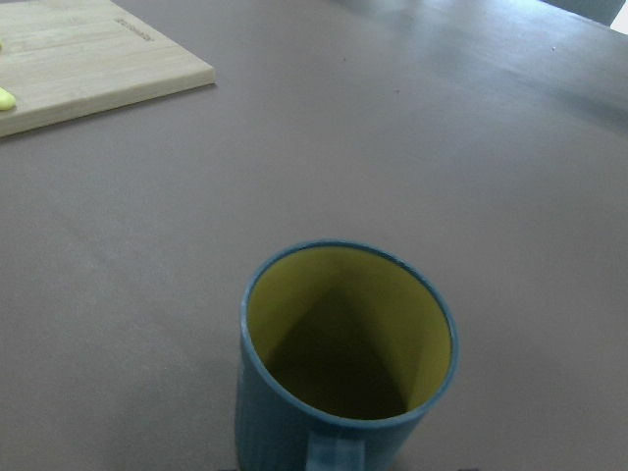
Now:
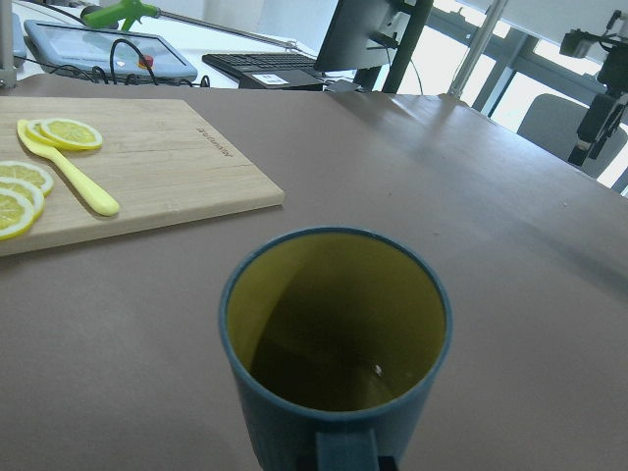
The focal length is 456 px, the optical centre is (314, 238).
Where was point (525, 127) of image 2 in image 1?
out of view
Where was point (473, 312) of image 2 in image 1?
[435, 160]
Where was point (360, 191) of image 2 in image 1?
[309, 61]
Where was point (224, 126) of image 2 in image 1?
[151, 16]
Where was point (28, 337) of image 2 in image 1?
out of view
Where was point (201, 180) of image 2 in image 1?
[116, 66]
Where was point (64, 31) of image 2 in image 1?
out of view
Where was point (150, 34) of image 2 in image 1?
out of view
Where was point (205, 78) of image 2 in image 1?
out of view
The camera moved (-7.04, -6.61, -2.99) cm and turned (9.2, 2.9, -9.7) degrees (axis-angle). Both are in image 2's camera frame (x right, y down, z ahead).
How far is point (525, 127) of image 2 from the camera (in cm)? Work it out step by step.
Match in image 1: out of view, so can't triangulate
Depth by eye ≈ 207.4 cm
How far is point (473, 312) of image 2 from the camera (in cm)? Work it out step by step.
Match in image 1: (435, 160)
Lens distortion: small
Without the rotation = (435, 160) rotated by (-9.2, -2.9, 9.7) degrees = (414, 253)
Shift in x = 414 − 473 = -59 px
Pixels from centre = 414 − 314 = 100 px
Depth = (focal length × move right − pixels from centre × move ahead) ÷ shift = (456 × (-7.04) − 100 × (-2.99)) ÷ (-59) = (-3210.24 − (-299)) ÷ (-59) = -2911.24 ÷ (-59) = 49.3 cm
